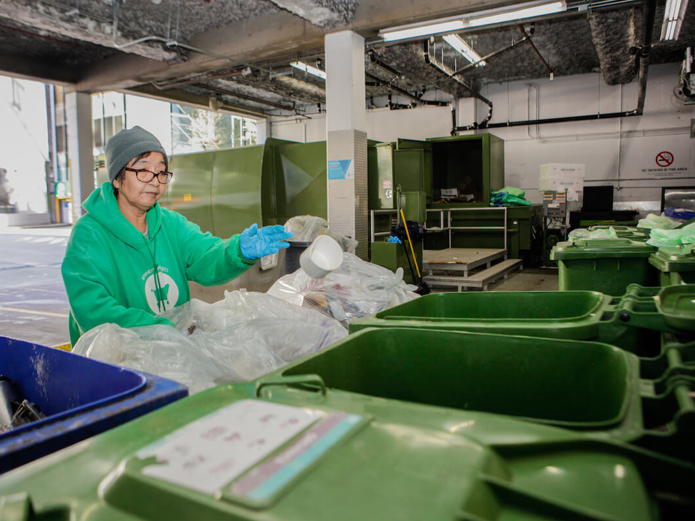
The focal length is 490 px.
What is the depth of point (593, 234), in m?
3.480
